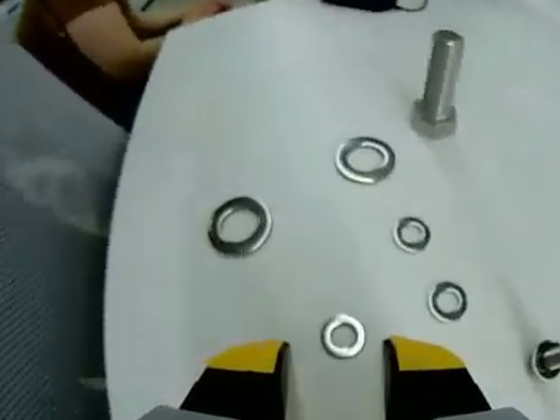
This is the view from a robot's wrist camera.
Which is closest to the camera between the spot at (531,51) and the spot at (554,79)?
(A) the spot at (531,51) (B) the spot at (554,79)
(B) the spot at (554,79)

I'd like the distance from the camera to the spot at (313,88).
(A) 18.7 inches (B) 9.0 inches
(B) 9.0 inches

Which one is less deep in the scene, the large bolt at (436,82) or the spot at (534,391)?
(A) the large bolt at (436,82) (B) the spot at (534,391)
(B) the spot at (534,391)

